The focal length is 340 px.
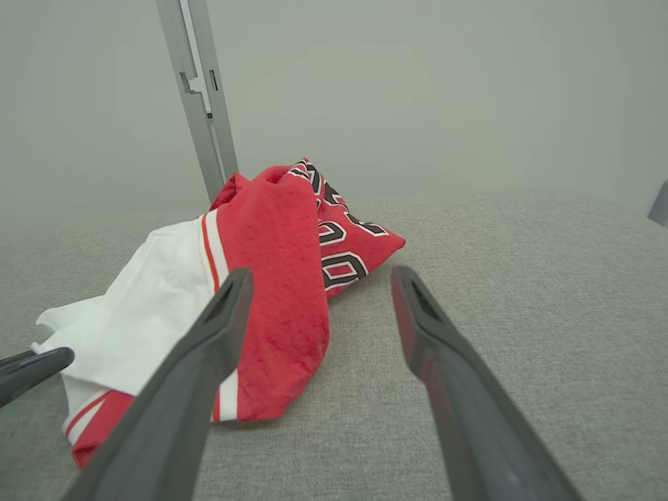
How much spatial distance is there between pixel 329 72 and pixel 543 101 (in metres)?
0.40

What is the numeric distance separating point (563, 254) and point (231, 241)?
0.904ft

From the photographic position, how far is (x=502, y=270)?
0.938ft

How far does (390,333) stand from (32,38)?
0.77 m

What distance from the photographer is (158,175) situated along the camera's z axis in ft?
2.26

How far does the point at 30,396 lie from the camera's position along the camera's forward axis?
19.4 cm

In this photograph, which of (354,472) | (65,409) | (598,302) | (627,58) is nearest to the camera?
(354,472)

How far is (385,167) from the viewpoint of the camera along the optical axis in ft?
2.31

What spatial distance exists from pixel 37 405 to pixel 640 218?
0.54 meters

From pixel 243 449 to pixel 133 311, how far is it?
11.0 centimetres

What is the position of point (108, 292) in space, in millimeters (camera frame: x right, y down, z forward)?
(-157, 30, 227)

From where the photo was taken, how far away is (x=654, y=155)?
2.337 ft

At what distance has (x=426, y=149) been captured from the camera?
0.69 metres

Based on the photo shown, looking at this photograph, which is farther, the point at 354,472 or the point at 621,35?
the point at 621,35

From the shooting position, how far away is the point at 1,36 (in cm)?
53.1

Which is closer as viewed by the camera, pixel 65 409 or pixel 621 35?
pixel 65 409

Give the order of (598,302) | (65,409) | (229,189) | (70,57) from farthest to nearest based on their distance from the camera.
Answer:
(70,57) > (229,189) > (598,302) > (65,409)

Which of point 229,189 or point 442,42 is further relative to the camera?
point 442,42

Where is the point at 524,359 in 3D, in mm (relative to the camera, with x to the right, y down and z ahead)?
(113, 65, 212)

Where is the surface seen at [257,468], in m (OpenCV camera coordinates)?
(-0.038, 0.107, 0.165)

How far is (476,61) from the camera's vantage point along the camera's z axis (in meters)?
0.61

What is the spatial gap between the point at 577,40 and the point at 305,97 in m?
0.47

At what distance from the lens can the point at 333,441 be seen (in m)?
0.17
